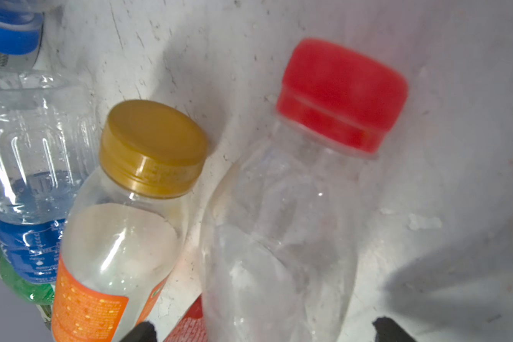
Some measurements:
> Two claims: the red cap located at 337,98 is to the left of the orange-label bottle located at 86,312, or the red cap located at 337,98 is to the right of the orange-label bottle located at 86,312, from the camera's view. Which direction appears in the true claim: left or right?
Right.
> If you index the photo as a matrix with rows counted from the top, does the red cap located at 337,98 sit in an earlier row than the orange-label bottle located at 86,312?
Yes.
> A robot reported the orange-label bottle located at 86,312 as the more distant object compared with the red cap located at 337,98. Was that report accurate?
Yes.
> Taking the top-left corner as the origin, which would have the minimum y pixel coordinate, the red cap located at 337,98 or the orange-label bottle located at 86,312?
The red cap.
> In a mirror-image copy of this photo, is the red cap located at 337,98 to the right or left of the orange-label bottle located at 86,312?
Left.
